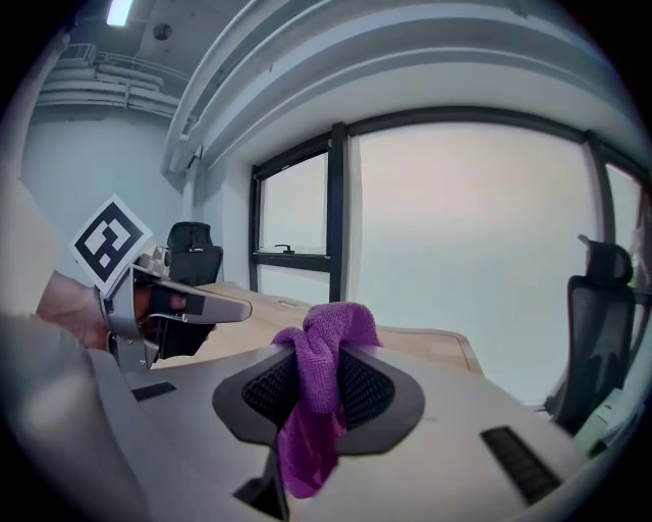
Distance of the cloth located at <317, 407> from the lens in centimeters? Just the number.
7.8

camera to the spot at <208, 181> distance pls
In centimeters, please. Just the number.
132.5

Which is further into the scene, the spot at <296, 245> or the spot at <197, 341>?
spot at <296, 245>

What's the distance from my viewpoint to the spot at <247, 258> in centimeters? Just the number.
131.6

